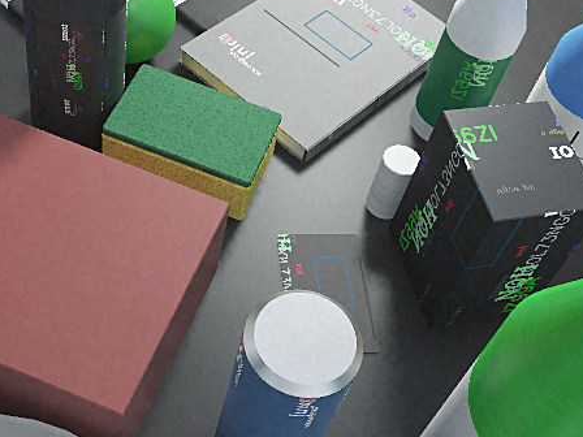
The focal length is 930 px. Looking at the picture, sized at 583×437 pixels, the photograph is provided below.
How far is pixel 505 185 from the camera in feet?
1.631

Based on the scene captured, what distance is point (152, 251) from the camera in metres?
0.486

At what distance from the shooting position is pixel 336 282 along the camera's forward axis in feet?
1.905

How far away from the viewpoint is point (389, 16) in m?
0.718

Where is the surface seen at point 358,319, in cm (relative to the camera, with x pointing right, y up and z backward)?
(4.1, -6.2, -56.8)

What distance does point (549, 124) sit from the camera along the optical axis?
53.0 centimetres

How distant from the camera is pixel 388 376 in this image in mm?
549

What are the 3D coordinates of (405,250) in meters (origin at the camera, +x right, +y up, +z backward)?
(0.072, -0.020, -0.592)

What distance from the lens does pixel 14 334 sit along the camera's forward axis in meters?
0.444

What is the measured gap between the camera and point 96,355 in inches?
17.53

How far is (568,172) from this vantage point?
511 mm

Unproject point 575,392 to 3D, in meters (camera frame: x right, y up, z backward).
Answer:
(0.098, -0.060, -0.322)
